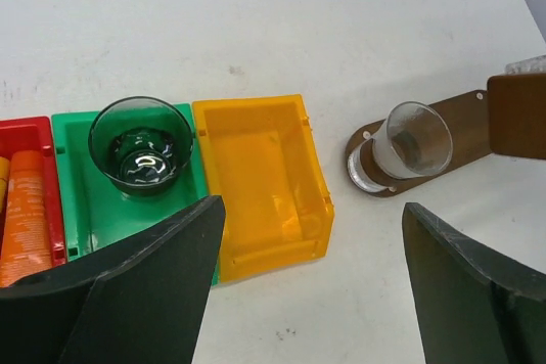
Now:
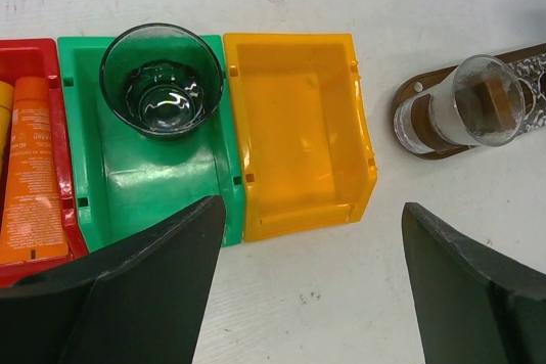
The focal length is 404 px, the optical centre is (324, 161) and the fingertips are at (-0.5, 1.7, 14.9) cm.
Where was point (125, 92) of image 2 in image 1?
[110, 155]
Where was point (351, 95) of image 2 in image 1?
[305, 145]
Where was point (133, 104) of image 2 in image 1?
[116, 167]
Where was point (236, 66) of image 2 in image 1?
[204, 128]
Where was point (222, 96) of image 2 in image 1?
[192, 153]
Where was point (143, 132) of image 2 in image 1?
[125, 186]
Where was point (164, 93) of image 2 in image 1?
[142, 157]
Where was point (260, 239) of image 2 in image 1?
[235, 280]
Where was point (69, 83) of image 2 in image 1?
[61, 151]
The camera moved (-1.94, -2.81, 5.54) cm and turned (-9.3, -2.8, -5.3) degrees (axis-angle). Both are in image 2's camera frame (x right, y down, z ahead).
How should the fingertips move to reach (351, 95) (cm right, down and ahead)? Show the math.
Same point in image 1: (305, 145)
Lens distortion: small
Without the rotation = (305, 145) rotated by (9.3, 2.8, 5.3) degrees = (329, 78)
Disparity in x = 329 - 351 = -22 px
Pixels from centre = 329 - 324 = 5 px
Depth = (focal length * move right - pixels from centre * move ahead) / disparity = (404 * (-1.94) - 5 * 5.54) / (-22) = (-783.76 - 27.7) / (-22) = -811.46 / (-22) = 36.9 cm
Right of the camera = (x - centre x) * depth / focal length = (351 - 324) * 36.9 / 404 = 2.5 cm
Down from the camera = (y - centre y) * depth / focal length = (95 - 161) * 36.9 / 404 = -6.0 cm
From the fingertips = (right, down, depth) - fingertips = (2.5, -6.0, 36.9) - (-0.5, 1.7, 14.9) = (3.0, -7.7, 22.0) cm
Between the fingers? no
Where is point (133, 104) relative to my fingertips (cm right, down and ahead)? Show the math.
Same point in image 1: (116, 167)
Lens distortion: small
Without the rotation = (116, 167) rotated by (9.3, 2.8, 5.3) degrees = (141, 83)
Disparity in y = 83 - 104 = -21 px
Pixels from centre = 83 - 161 = -78 px
Depth = (focal length * move down - pixels from centre * move ahead) / disparity = (404 * (-2.81) - (-78) * 5.54) / (-21) = (-1135.24 - (-432.12)) / (-21) = -703.12 / (-21) = 33.5 cm
Right of the camera ~ -16.0 cm
Down from the camera ~ -4.8 cm
From the fingertips = (right, down, depth) - fingertips = (-16.0, -4.8, 33.5) - (-0.5, 1.7, 14.9) = (-15.5, -6.5, 18.6) cm
Between the fingers? no
